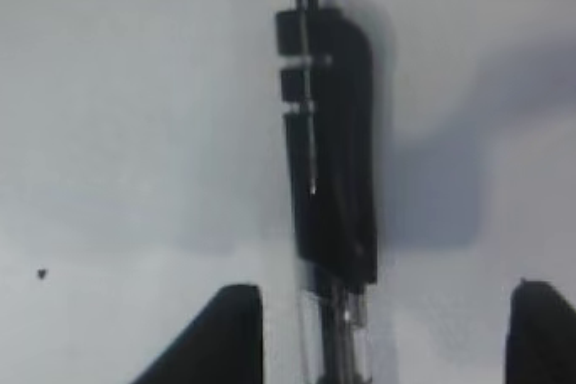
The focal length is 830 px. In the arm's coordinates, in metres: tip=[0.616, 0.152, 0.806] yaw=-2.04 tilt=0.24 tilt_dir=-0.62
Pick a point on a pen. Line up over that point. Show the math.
Pen: pixel (325, 51)
Where the gripper would land: (378, 283)
Offset right in the picture ≈ -0.010 m
Offset up in the picture ≈ 0.041 m
Picture right, in the arm's axes = (cos(yaw), sin(yaw)) = (cos(-2.04), sin(-2.04)) = (-0.452, -0.892)
Picture up, in the arm's axes = (-sin(yaw), cos(yaw)) = (0.892, -0.452)
Move = offset right * picture right + offset up * picture up = -0.010 * (-0.452, -0.892) + 0.041 * (0.892, -0.452) = (0.041, -0.010) m
Target = tip + move = (0.616, 0.152) + (0.041, -0.010) = (0.657, 0.142) m
Length of the move = sqrt(0.041^2 + (-0.010)^2) = 0.042 m
Lined up before the move (within 0.02 m)? 0.042 >= 0.02, so no
